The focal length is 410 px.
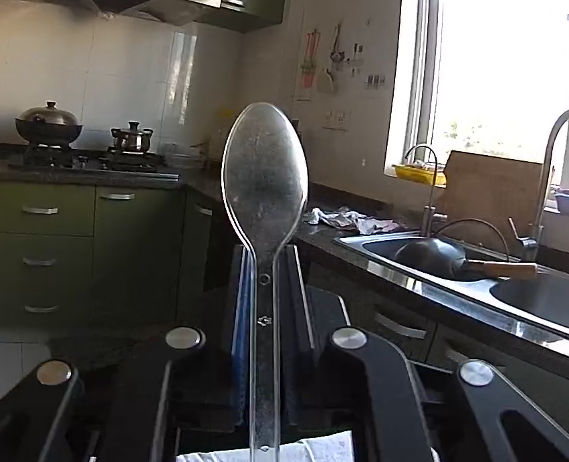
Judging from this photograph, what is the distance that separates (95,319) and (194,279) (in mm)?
524

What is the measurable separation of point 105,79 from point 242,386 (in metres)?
2.225

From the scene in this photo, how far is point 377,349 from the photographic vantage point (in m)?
0.081

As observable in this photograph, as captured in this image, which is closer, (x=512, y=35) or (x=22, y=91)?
(x=512, y=35)

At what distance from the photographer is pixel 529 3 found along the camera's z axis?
1.079m

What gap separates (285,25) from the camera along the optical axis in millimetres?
2012

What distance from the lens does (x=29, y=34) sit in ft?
5.318

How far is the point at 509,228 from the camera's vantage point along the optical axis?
1037 mm

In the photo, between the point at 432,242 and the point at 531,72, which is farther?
the point at 531,72

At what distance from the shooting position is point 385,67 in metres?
1.543

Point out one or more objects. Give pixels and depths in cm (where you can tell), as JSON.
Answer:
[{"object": "sink", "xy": [533, 288], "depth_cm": 92.6}, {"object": "clear spoon", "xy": [265, 181]}]

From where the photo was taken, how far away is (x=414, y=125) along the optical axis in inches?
62.50

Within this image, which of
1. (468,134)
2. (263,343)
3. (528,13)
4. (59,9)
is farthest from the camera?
(59,9)

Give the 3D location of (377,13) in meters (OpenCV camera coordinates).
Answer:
(0.409, -0.905, 1.537)

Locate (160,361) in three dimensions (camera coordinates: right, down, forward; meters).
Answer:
(-0.024, 0.027, 0.077)

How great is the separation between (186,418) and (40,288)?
1800 mm

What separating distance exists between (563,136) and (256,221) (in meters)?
1.322

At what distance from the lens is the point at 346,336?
3.34 inches
